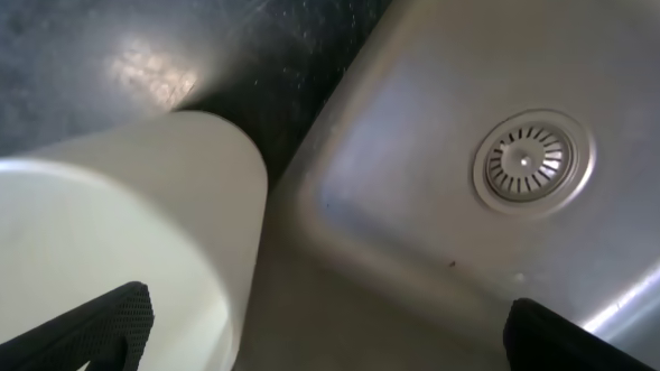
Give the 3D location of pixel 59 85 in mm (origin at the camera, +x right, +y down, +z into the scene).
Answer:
(-108, -40, 144)

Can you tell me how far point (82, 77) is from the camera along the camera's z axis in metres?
0.143

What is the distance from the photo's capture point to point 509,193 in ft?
0.535

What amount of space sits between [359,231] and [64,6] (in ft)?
0.480

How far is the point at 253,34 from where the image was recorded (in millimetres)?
135

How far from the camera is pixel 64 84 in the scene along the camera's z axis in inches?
5.66

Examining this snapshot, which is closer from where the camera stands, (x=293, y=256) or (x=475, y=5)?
(x=475, y=5)

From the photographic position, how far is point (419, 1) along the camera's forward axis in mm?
132

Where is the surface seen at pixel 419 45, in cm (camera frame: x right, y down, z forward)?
(3.4, -5.3, 13.9)

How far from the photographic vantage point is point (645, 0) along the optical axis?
0.436 feet

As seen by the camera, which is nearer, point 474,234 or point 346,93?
point 346,93

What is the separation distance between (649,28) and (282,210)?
0.159 metres

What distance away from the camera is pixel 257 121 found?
149 mm

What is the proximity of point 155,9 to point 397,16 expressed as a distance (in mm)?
87

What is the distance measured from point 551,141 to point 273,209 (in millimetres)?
122

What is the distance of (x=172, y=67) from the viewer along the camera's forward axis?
0.460ft
